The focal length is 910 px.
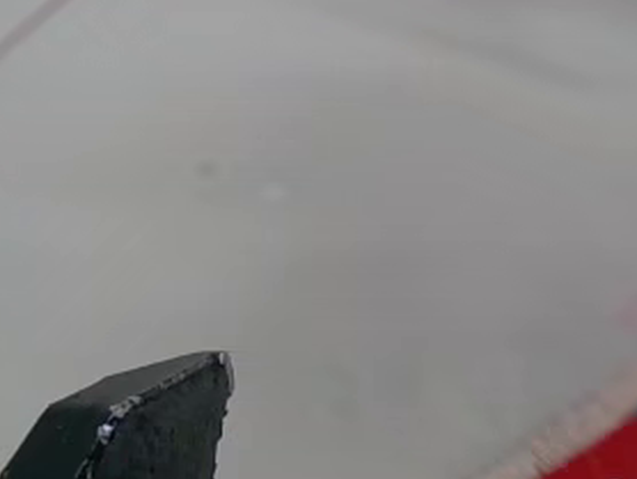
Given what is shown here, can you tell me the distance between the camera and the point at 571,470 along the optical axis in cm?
16.7

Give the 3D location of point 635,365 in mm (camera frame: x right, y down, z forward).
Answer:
(68, 27, 186)

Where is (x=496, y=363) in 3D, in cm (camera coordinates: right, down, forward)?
(3.8, 2.7, 19.1)

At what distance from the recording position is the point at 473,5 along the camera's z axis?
26.4cm

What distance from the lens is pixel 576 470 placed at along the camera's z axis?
0.545ft

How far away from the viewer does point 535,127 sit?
0.234m

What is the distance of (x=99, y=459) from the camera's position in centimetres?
7.2

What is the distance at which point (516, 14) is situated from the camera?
0.857ft

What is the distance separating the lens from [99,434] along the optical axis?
74 millimetres

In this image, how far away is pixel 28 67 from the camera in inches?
10.05

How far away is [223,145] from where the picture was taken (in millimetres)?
235

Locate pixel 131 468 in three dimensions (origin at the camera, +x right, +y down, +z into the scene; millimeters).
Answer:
(-15, 19, 78)
